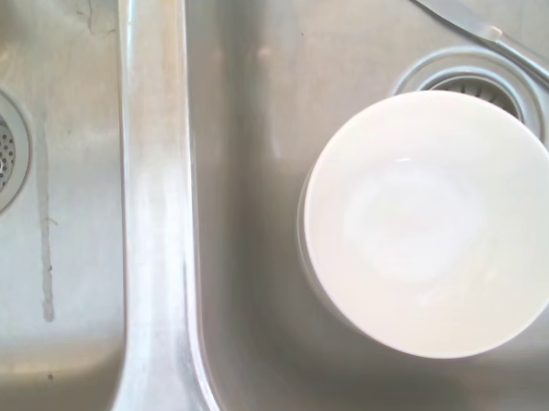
Can you tell how far pixel (485,340) is from the camera (metres)? -> 0.312 m.
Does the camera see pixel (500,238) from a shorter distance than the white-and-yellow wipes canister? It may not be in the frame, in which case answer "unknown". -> unknown
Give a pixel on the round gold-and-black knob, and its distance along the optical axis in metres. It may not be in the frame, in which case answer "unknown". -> unknown
Say the depth of pixel (167,117). I need it in metres. -> 0.230 m.
Guess how far the divider is from the lens. I need it in metres. It may not be in the frame, in which case answer "unknown". -> 0.227 m.
